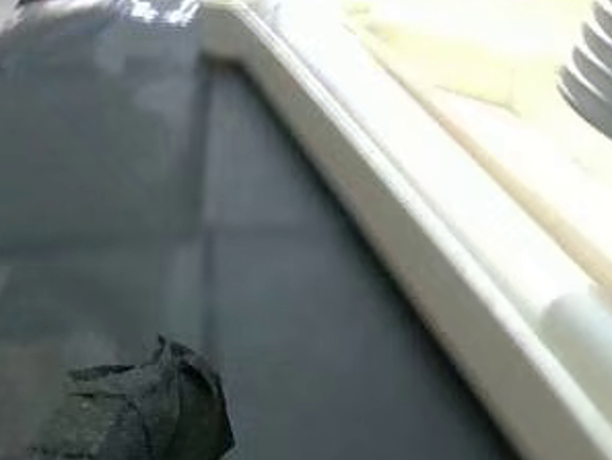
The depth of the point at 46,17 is 623 mm.
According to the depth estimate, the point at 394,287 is 310 mm from the camera.
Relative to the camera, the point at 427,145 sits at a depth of 341 mm.
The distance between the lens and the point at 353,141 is 355 mm.
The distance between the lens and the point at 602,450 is 194 mm.
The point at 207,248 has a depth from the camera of 339 mm.
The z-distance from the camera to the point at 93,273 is 326 mm.
